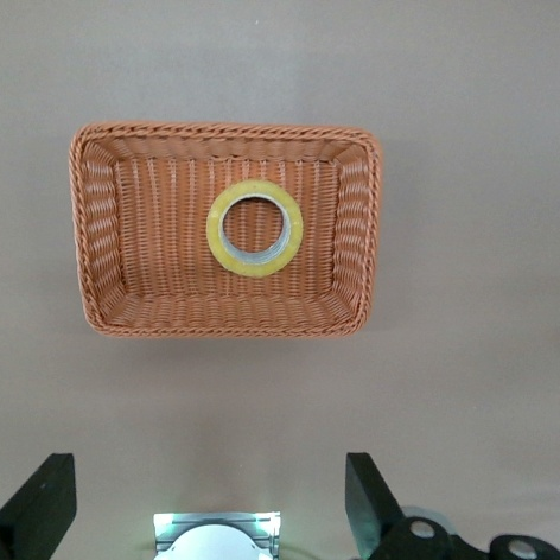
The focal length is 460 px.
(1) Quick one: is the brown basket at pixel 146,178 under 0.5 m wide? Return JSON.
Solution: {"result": true}
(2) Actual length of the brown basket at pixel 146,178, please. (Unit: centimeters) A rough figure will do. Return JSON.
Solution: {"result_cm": 34}
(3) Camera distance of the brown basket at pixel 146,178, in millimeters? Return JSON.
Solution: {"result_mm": 555}
